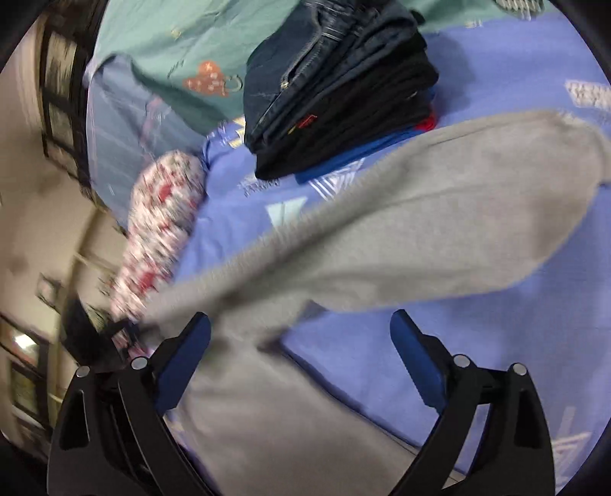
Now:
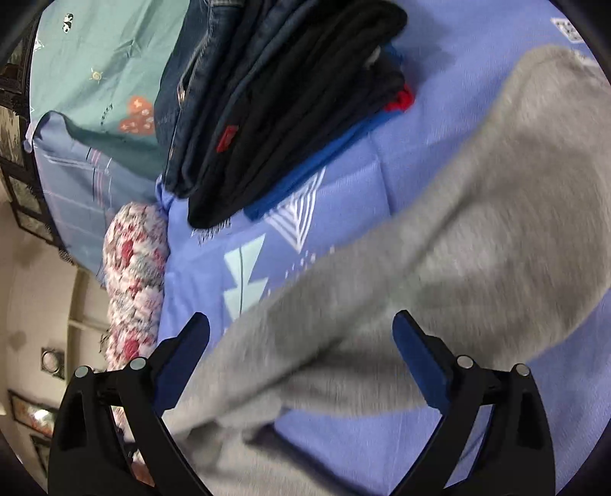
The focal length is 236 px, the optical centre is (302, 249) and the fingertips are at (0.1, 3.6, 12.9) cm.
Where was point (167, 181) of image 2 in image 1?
[248, 138]
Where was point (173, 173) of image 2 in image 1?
[256, 134]
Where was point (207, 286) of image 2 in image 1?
[243, 232]
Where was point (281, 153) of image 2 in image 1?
[338, 140]
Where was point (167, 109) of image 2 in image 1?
[266, 88]
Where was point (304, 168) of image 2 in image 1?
[350, 154]
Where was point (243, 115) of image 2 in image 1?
[322, 110]
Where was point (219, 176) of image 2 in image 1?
[291, 145]
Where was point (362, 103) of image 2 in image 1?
[398, 121]
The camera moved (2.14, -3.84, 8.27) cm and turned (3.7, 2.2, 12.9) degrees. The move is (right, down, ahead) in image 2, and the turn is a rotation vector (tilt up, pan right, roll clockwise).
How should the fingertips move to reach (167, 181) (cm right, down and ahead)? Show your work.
In image 1: (248, 138)
Lens distortion: too large to triangulate
Depth ≈ 18.5 cm
Right of the camera ≈ -12.5 cm
Down from the camera ≈ -6.3 cm
From the fingertips = (right, down, depth) - fingertips = (-12.5, -6.3, 18.5) - (0.1, 3.6, 12.9) = (-12.6, -9.9, 5.6) cm
Is that point where the fingertips would close? no
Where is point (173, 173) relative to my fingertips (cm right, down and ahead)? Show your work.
In image 1: (256, 134)
Lens distortion: too large to triangulate
Depth ≈ 17.9 cm
Right of the camera ≈ -11.5 cm
Down from the camera ≈ -6.7 cm
From the fingertips = (right, down, depth) - fingertips = (-11.5, -6.7, 17.9) - (0.1, 3.6, 12.9) = (-11.6, -10.3, 5.0) cm
Is that point where the fingertips would close? no
